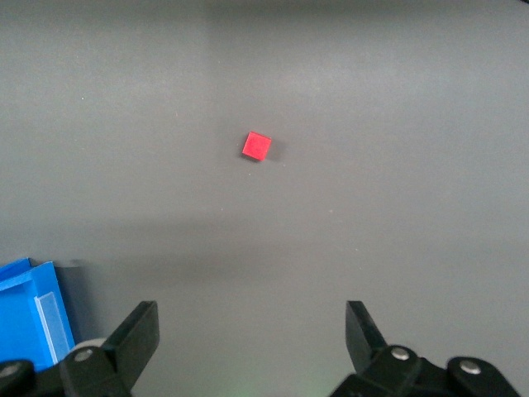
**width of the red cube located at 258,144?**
Best guess: 3.8 cm.

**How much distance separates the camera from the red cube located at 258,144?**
Roughly 52.2 cm.

